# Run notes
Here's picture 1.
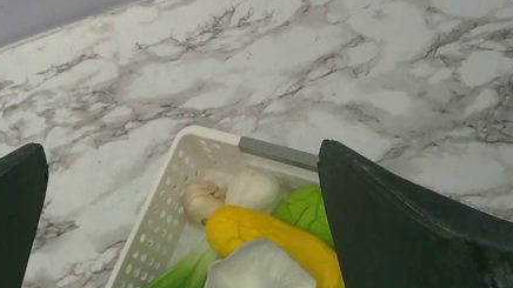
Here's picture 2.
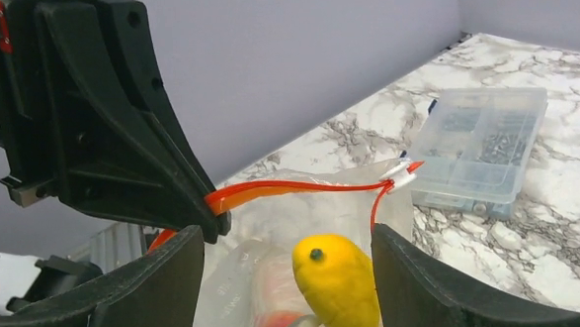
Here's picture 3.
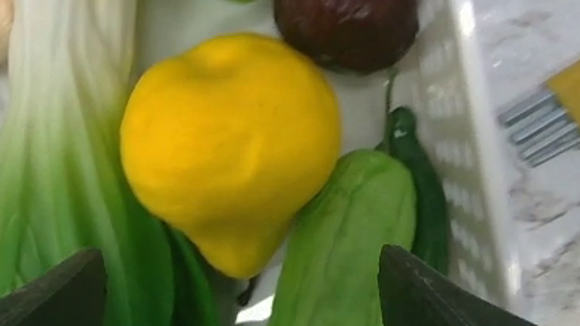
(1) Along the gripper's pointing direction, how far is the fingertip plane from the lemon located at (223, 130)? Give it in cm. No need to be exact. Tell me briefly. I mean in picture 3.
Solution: 4 cm more.
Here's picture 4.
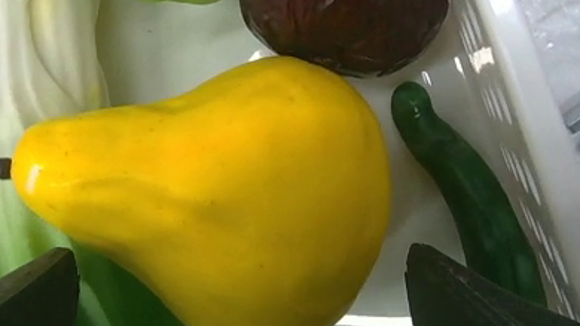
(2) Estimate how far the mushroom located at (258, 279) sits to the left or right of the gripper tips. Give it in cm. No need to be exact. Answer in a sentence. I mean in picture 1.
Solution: It comes to 5 cm to the right.
